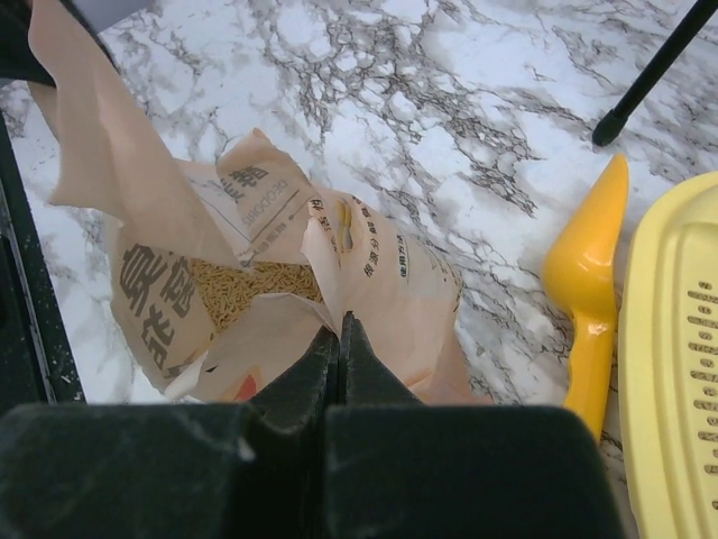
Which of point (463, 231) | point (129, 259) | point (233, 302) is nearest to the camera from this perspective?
point (129, 259)

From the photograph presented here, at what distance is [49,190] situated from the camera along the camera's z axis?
46.0cm

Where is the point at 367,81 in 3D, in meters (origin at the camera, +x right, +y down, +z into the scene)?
(0.005, -0.192, 0.443)

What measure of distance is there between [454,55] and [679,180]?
0.23 m

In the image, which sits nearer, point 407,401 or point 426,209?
point 407,401

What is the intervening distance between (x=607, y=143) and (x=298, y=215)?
11.91 inches

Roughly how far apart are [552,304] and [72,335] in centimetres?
39.3

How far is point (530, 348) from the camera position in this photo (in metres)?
0.30

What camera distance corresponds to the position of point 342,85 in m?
0.45

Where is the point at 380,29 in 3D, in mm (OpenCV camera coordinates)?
(20, -262, 474)

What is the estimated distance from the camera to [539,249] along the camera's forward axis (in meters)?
0.33

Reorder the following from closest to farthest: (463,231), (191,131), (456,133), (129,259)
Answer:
(129,259)
(463,231)
(456,133)
(191,131)

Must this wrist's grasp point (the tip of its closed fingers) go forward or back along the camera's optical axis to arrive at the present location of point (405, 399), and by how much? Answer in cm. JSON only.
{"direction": "back", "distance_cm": 6.6}

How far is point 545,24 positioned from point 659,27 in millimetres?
100

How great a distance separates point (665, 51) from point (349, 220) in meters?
0.28

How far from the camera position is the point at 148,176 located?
0.15 m

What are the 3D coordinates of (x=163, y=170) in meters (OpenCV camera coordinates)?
(-0.071, -0.036, 0.156)

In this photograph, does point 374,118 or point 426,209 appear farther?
point 374,118

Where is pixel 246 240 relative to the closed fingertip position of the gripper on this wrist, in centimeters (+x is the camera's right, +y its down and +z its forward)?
(-4.0, -3.2, 2.5)

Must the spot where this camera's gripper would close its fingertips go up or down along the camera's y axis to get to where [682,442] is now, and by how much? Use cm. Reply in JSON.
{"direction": "down", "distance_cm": 5.4}

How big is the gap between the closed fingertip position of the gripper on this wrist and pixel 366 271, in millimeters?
34

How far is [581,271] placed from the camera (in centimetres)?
26.7

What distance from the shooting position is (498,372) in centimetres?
30.1

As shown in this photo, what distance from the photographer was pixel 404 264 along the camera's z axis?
20.0 cm

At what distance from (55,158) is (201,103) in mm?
174

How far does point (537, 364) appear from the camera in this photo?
0.30 meters

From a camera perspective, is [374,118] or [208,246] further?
[374,118]
